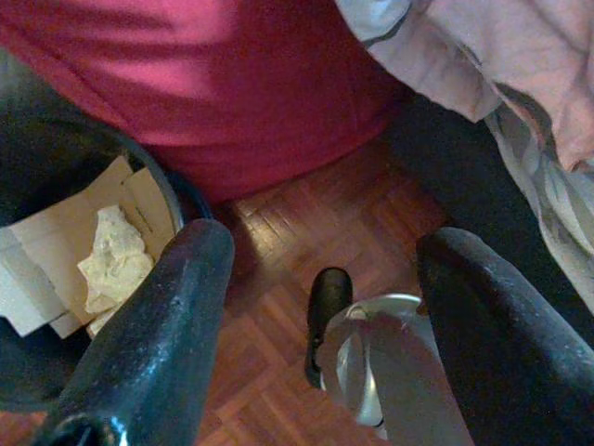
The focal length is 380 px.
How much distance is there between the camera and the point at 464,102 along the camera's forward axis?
321 millimetres

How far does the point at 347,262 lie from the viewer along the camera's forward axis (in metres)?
0.628

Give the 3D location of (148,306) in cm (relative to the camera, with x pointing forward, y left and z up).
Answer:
(6.3, 2.5, -1.4)

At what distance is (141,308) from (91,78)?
26.9 centimetres

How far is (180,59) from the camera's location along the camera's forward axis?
0.263 m

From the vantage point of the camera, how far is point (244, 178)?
0.492m

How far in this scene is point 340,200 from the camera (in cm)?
62.4

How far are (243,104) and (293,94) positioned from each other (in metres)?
0.051

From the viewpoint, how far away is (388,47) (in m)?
0.285

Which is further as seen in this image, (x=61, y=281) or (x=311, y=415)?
(x=311, y=415)

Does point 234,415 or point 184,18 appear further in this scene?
point 234,415

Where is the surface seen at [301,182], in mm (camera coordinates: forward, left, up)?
(626, -5, 69)

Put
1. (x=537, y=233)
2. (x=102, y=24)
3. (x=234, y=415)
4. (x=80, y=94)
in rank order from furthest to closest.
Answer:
(x=234, y=415)
(x=537, y=233)
(x=80, y=94)
(x=102, y=24)

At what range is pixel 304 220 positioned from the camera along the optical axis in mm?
628

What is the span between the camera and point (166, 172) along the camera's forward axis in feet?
1.305

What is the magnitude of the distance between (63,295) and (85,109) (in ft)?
0.888

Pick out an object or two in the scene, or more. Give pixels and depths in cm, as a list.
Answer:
- wooden floor (306,231): 62.9 cm
- bin (57,269): 46.1 cm
